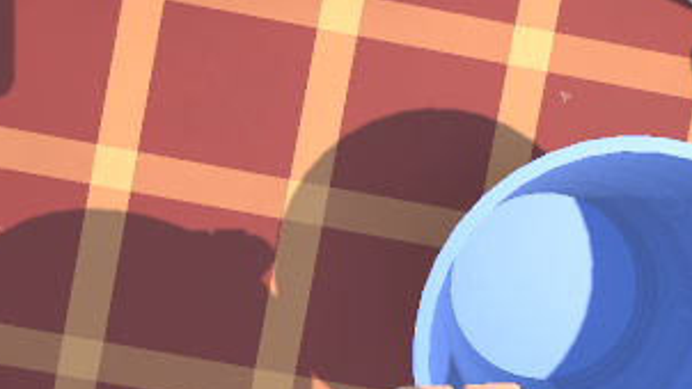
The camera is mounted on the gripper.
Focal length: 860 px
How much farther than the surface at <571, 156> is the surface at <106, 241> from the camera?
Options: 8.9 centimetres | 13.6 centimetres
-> 8.9 centimetres
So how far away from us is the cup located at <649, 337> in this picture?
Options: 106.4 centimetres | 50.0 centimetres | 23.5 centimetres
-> 23.5 centimetres
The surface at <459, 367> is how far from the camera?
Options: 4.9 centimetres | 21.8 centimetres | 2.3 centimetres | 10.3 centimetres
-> 21.8 centimetres
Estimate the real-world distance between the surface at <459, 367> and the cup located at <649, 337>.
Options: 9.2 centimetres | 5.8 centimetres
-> 5.8 centimetres
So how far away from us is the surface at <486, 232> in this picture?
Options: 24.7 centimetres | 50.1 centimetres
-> 24.7 centimetres
